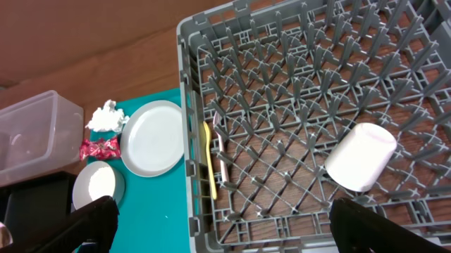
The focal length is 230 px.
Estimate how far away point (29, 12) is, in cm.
58.5
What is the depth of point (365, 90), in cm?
38.9
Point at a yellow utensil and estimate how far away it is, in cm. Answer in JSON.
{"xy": [206, 125], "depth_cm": 47.7}
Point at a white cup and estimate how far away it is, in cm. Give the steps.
Location: (356, 161)
Opposite edges: (340, 185), (381, 127)
Span in pixels = sqrt((381 - 340)^2 + (185 - 127)^2) = 71 px
Physical span ≈ 10.1 cm
Depth = focal length * physical span / span in pixels = 230 * 10.1 / 71 = 32.7 cm
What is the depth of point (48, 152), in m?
0.52
